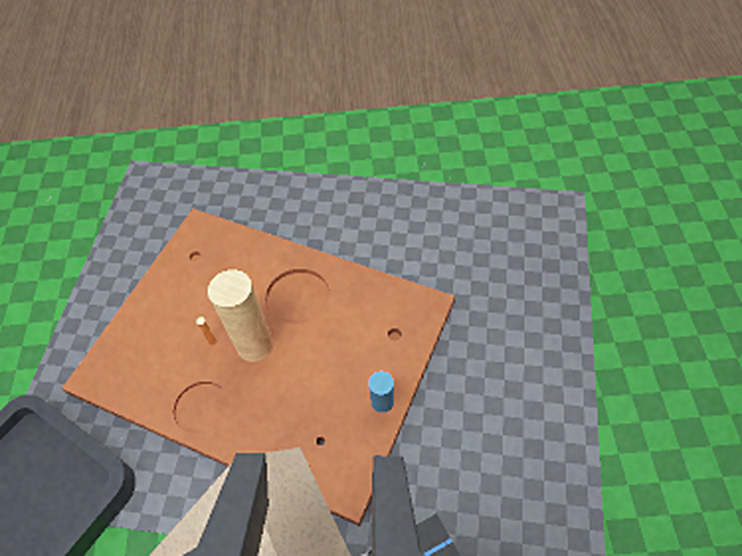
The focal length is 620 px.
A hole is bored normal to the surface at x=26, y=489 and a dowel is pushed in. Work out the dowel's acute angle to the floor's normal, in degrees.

about 0 deg

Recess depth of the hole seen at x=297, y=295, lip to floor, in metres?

about 0.005 metres

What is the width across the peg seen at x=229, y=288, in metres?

about 0.024 metres

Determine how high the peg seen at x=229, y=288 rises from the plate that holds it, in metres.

about 0.068 metres

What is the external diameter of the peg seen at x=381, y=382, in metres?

about 0.014 metres

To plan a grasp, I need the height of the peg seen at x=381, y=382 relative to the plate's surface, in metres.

about 0.028 metres

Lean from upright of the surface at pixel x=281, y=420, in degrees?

about 90 deg

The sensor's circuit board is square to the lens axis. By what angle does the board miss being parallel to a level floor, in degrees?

about 33 deg

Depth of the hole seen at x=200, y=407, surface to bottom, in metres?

about 0.003 metres

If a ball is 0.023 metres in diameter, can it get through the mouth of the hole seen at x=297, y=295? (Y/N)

Y

